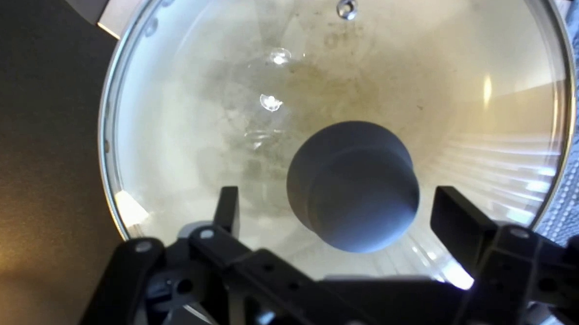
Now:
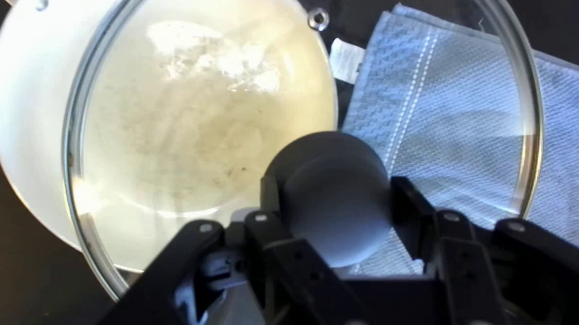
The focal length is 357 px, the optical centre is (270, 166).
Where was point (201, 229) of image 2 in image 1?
on the gripper
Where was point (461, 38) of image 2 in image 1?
out of view
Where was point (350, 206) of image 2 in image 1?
moved
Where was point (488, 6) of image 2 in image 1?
out of view
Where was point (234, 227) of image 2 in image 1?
on the gripper
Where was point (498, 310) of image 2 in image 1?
on the gripper
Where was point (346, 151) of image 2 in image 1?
moved
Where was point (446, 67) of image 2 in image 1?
out of view
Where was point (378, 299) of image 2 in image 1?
on the gripper
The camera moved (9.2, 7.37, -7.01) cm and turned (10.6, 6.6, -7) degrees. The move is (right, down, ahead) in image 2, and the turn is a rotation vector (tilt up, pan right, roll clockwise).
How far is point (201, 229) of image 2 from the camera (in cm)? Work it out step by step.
Match in image 1: it moves with the camera, so can't triangulate
Depth by eye ≈ 11.5 cm
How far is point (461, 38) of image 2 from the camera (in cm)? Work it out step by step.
Match in image 1: out of view, so can't triangulate
Depth by eye ≈ 36.2 cm
